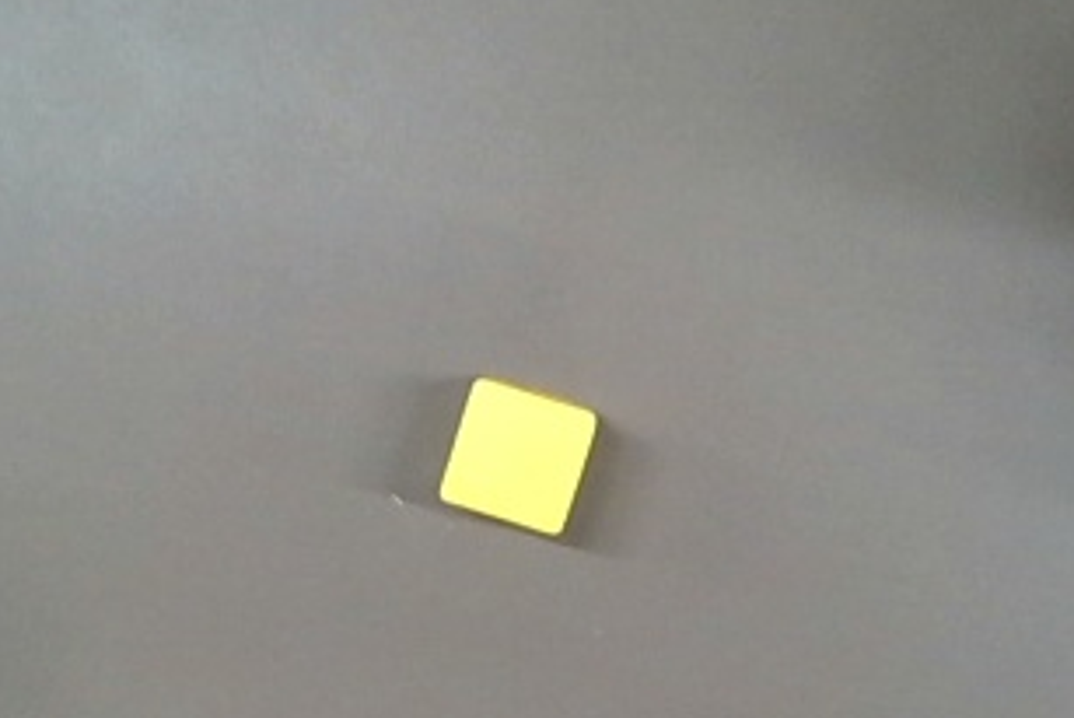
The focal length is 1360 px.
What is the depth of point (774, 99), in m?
0.542
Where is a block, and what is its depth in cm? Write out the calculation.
Pixel: (523, 439)
Edge pixels: (455, 436), (582, 476)
Span in pixels = √((582 - 455)² + (476 - 436)²) = 133 px
True span ≈ 5.1 cm
Depth = focal length × true span / span in pixels = 1360 × 5.1 / 133 = 52.2 cm
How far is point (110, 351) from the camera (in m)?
0.579
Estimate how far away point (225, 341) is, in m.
0.574
